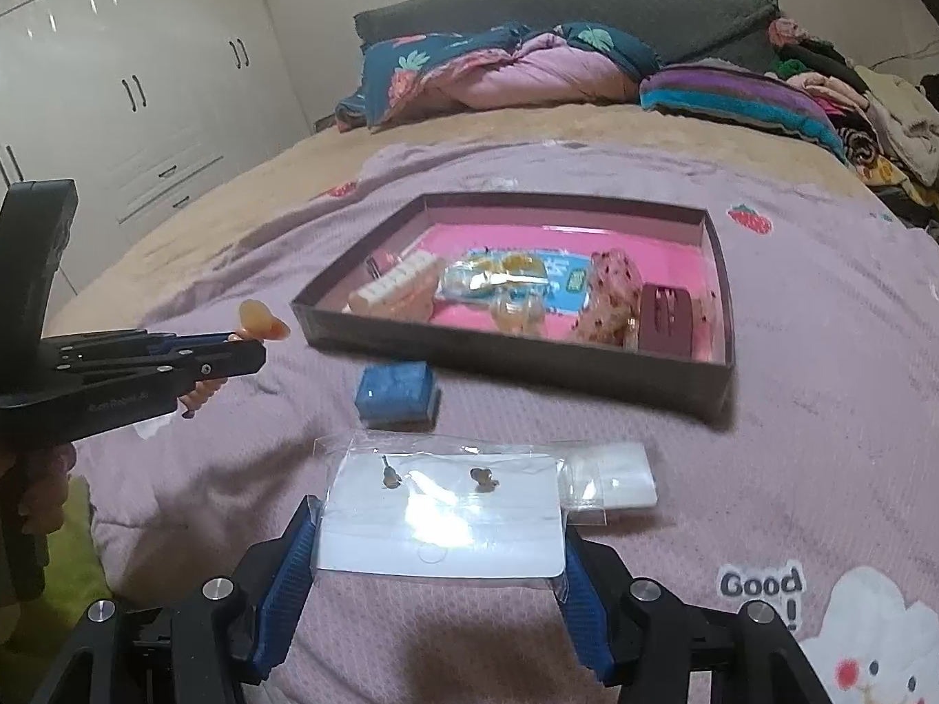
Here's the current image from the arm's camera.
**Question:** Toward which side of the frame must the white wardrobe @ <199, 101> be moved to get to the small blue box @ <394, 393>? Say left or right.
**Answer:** right

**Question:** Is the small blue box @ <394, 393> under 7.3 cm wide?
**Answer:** yes

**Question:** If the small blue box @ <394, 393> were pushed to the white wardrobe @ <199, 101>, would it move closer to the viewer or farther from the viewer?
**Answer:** farther

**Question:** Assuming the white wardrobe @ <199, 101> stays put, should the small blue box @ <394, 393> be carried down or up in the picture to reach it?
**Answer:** up

